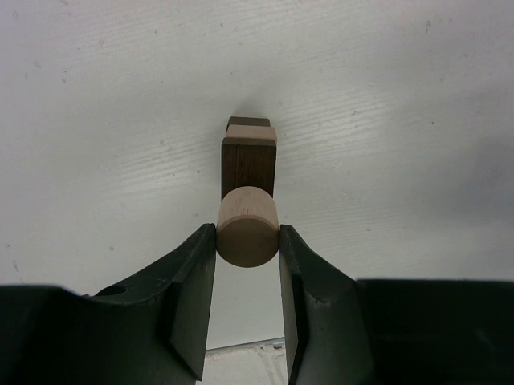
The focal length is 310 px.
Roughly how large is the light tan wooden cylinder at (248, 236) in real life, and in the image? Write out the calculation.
Actual size ≈ 3.9 cm
Edge pixels: (248, 187), (248, 266)
Size in the image = 266 − 187 = 79 px
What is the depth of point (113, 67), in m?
0.218
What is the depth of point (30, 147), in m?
0.241
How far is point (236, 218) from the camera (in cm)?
13.6
